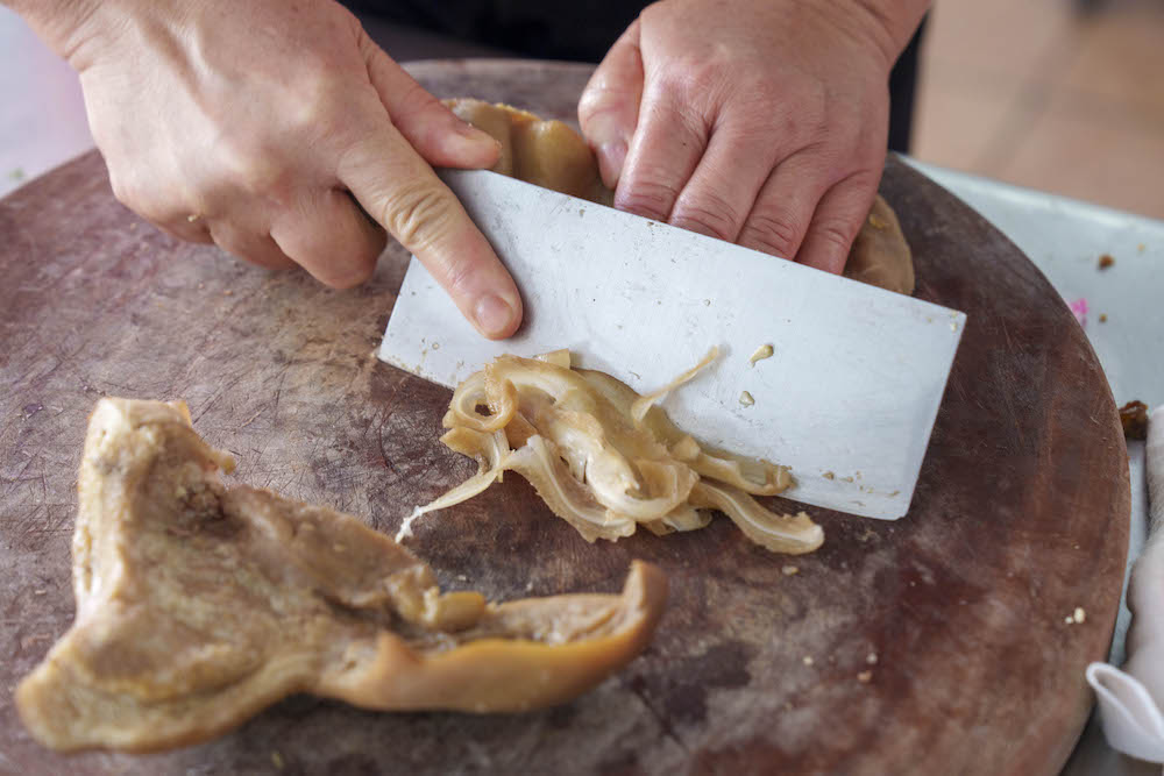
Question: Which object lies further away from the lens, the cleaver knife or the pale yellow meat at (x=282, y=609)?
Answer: The cleaver knife

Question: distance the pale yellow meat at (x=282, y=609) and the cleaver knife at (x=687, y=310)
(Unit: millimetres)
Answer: 191 mm

